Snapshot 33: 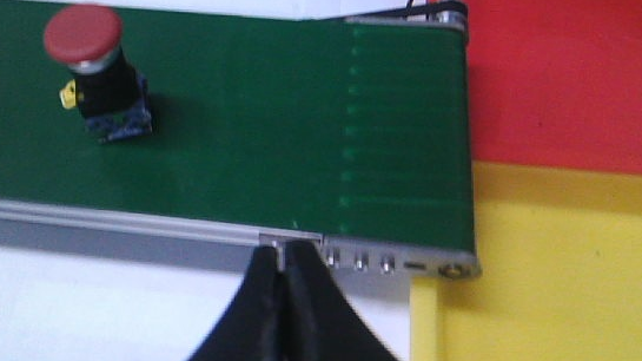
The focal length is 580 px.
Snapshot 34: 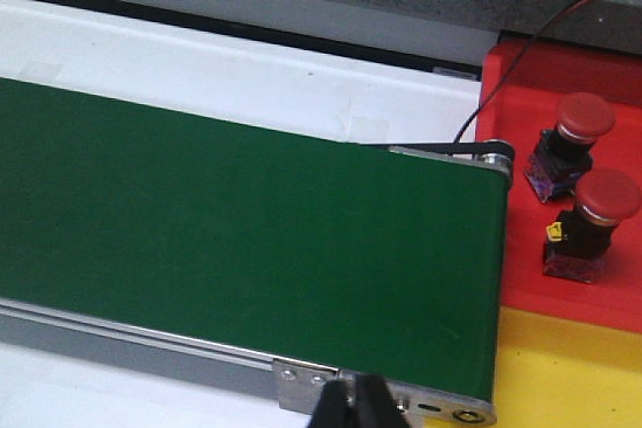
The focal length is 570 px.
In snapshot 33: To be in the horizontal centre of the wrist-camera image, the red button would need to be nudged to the right.
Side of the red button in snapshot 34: right.
